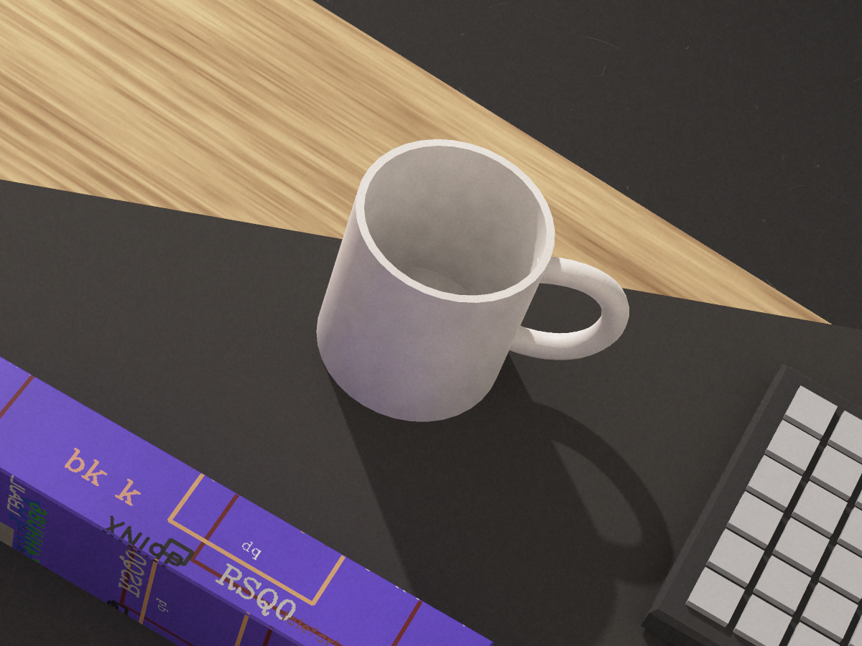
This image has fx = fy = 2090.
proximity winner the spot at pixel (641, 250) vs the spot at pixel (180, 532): the spot at pixel (180, 532)
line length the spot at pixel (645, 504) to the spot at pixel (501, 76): 1.141 m
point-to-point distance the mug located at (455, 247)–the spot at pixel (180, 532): 0.178 m
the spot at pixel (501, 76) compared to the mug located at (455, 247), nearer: the mug located at (455, 247)
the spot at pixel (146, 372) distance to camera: 0.754 m
